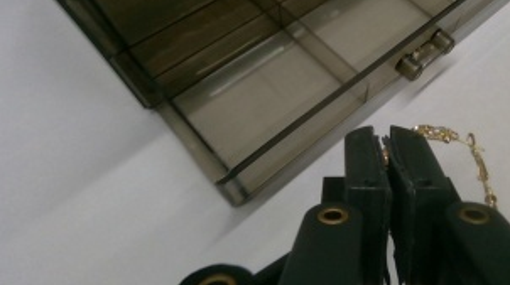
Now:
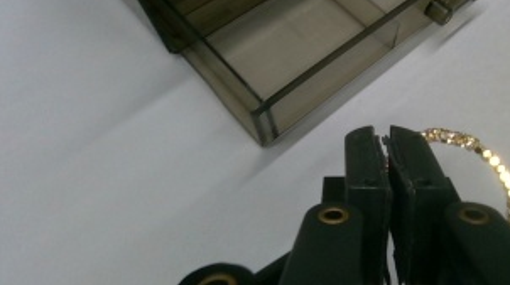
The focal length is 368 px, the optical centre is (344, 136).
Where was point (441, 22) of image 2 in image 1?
[412, 78]
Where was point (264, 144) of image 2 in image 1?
[235, 204]
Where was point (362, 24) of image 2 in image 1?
[335, 77]
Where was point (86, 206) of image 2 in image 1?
[53, 271]
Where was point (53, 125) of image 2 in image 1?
[23, 185]
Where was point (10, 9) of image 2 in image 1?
out of view
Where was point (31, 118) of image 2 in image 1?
[1, 178]
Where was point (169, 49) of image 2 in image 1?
[144, 105]
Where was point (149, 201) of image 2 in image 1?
[117, 264]
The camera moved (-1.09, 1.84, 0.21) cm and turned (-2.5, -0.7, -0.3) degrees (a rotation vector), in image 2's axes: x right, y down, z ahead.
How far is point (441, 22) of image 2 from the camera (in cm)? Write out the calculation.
Match in image 1: (412, 78)
Lens distortion: small
Corrected for the turn = (412, 78) rotated by (2.5, 0.7, 0.3) degrees = (418, 62)
Shift in y = 62 - 22 = 40 px
Pixels from centre = 62 - 136 = -74 px
Depth = (focal length * move down - pixels from centre * move ahead) / shift = (368 * 1.84 - (-74) * 0.21) / 40 = (677.12 - (-15.54)) / 40 = 692.66 / 40 = 17.3 cm
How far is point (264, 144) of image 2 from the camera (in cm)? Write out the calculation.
Match in image 1: (235, 204)
Lens distortion: small
Corrected for the turn = (235, 204) rotated by (2.5, 0.7, 0.3) degrees = (240, 187)
Shift in y = 187 - 144 = 43 px
Pixels from centre = 187 - 136 = 51 px
Depth = (focal length * move down - pixels from centre * move ahead) / shift = (368 * 1.84 - 51 * 0.21) / 43 = (677.12 - 10.71) / 43 = 666.41 / 43 = 15.5 cm
